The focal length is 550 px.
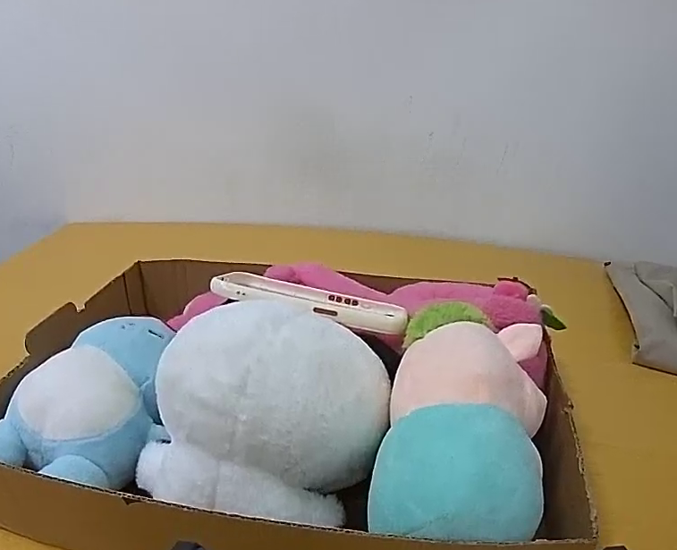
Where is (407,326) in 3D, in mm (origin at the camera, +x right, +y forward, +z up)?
(50, 399, -38)

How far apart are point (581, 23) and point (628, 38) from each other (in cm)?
8.6

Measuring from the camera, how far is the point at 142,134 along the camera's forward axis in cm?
100.1

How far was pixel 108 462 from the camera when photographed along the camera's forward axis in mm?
340

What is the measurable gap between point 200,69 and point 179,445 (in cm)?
79.6

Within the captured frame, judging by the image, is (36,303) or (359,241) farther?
(359,241)

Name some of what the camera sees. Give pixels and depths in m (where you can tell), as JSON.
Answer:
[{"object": "white phone", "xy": [307, 301]}, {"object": "light blue plush", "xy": [83, 413], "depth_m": 0.343}, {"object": "white plush", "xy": [271, 404], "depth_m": 0.310}, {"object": "pink-and-teal plush", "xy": [463, 440], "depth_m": 0.288}, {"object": "pink plush", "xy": [515, 302], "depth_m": 0.409}]

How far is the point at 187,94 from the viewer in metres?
0.962

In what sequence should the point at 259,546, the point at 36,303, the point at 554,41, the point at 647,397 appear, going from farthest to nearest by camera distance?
1. the point at 554,41
2. the point at 36,303
3. the point at 647,397
4. the point at 259,546

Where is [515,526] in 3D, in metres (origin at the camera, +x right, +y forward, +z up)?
(0.096, 0.267, -0.135)

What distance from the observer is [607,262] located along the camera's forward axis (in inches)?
35.35

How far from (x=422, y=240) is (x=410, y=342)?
611 millimetres

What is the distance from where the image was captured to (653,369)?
0.580m

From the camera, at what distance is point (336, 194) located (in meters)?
0.990

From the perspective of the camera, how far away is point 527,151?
905 mm

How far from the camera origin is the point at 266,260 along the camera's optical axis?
33.67 inches

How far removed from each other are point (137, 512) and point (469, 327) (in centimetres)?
24.1

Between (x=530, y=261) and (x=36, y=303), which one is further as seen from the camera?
(x=530, y=261)
